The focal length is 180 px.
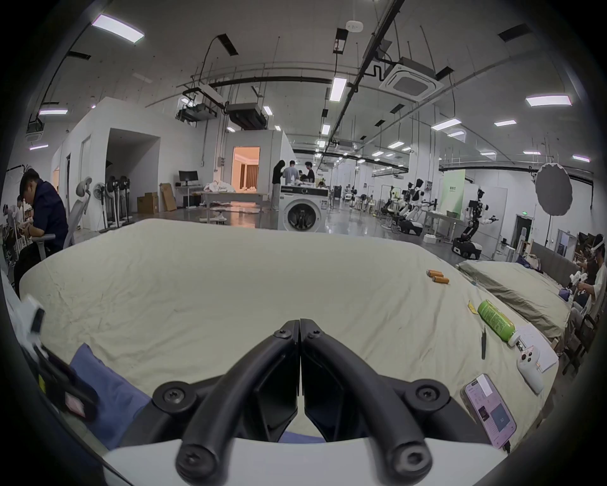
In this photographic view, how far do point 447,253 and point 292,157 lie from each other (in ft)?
24.907

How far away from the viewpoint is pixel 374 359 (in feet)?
0.848

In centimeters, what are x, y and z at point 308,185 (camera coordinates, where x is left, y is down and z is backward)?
(-5.7, -73.9, -220.5)

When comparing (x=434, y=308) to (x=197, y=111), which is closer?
(x=434, y=308)

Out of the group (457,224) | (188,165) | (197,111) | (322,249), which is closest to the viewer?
(322,249)

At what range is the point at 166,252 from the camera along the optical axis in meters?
0.577

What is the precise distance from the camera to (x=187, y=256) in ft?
1.888

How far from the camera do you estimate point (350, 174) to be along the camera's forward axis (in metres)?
7.431

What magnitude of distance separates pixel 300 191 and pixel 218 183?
1121 mm

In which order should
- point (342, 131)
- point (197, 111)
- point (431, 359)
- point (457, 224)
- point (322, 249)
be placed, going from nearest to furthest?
point (431, 359) < point (322, 249) < point (457, 224) < point (197, 111) < point (342, 131)

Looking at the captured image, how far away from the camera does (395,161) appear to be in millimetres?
7189

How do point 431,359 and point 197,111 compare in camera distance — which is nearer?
point 431,359

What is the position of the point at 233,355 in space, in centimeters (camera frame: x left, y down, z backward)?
(11.8, 18.7, -24.8)

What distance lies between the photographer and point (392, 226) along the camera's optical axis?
5.347 metres

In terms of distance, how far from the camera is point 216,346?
0.842 feet

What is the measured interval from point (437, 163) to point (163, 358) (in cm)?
830.7

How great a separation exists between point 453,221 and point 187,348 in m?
5.561

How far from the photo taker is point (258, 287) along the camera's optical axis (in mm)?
459

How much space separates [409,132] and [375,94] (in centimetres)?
236.3

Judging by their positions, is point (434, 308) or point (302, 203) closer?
point (434, 308)

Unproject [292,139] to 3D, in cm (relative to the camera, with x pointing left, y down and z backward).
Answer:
(52.8, -512.2, -793.2)

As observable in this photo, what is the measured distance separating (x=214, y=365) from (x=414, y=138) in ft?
27.269

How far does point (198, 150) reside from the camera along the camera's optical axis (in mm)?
5574
